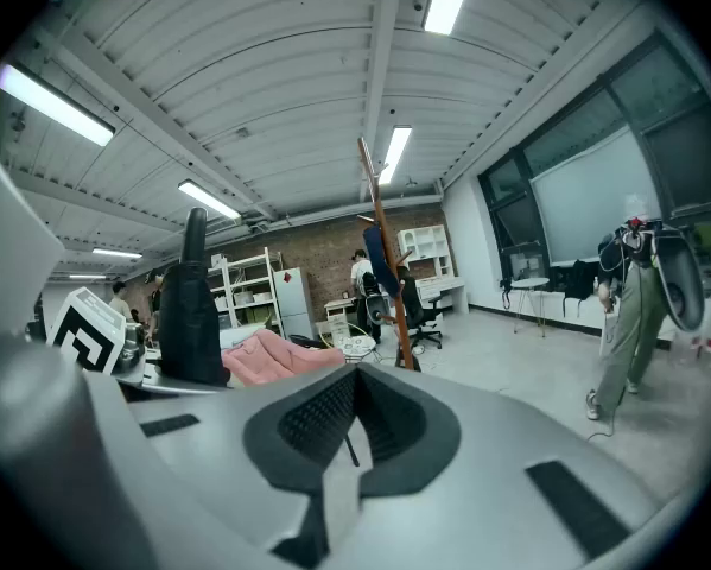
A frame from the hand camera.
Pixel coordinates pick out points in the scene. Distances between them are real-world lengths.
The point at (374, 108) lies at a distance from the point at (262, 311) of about 341.2 centimeters.
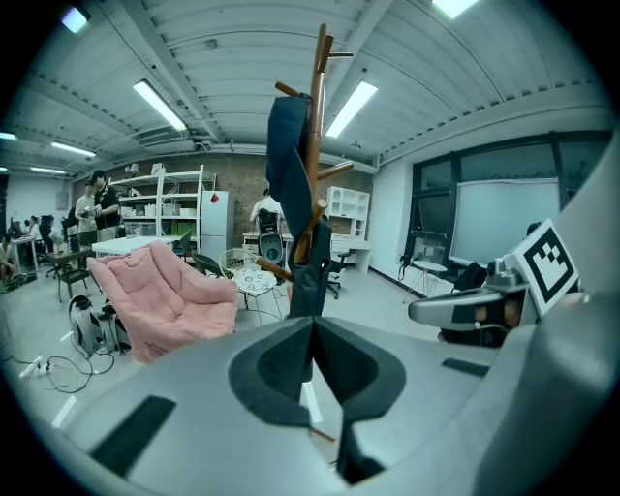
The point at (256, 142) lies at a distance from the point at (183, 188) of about 192.1 centimeters.
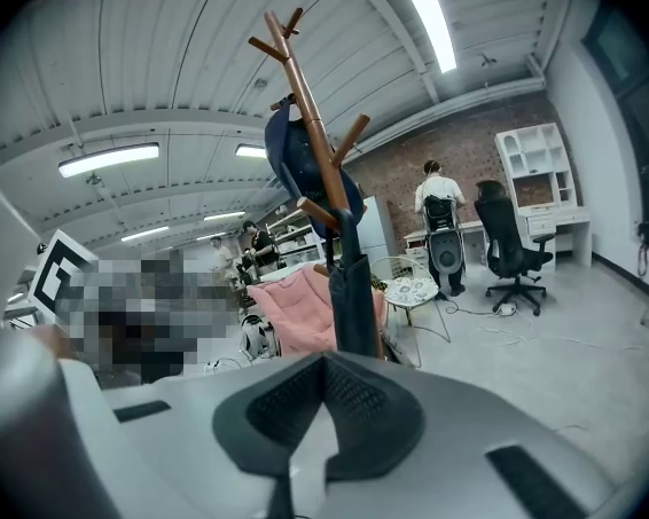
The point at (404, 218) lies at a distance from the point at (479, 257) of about 139.8 centimeters.
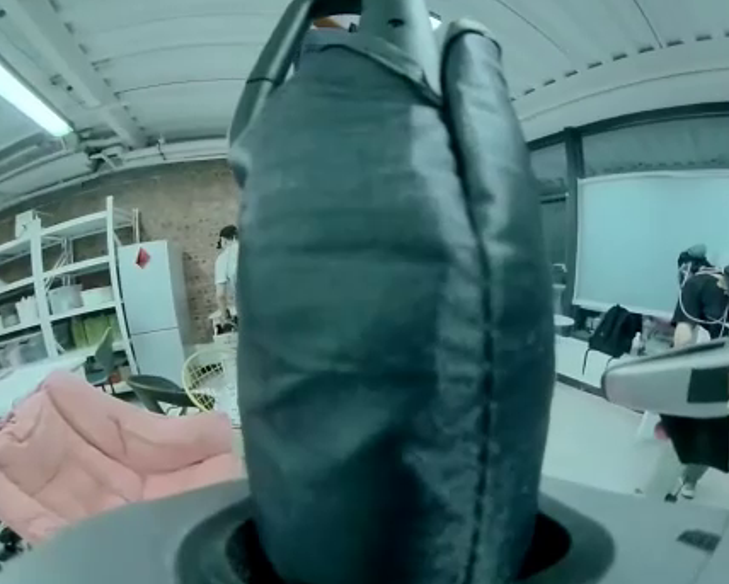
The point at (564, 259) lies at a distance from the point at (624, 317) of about 89.2 centimeters.
